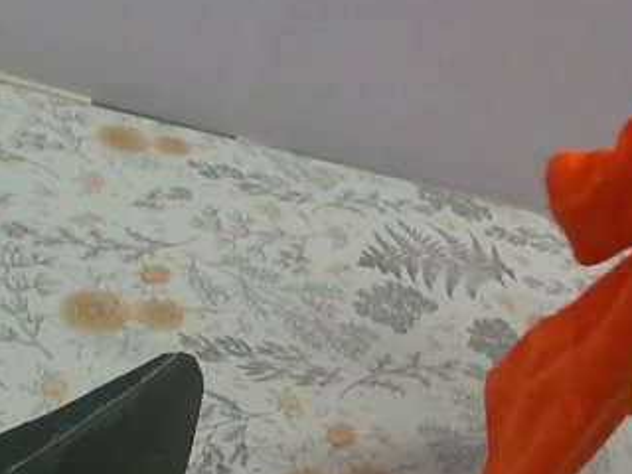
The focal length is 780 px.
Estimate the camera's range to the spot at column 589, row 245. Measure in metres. 0.333
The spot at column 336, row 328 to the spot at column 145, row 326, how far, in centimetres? 13.4
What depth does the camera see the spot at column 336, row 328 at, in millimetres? 564
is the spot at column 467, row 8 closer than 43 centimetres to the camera Nope.
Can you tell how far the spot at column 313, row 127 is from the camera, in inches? 29.7
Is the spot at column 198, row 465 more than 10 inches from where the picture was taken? Yep.
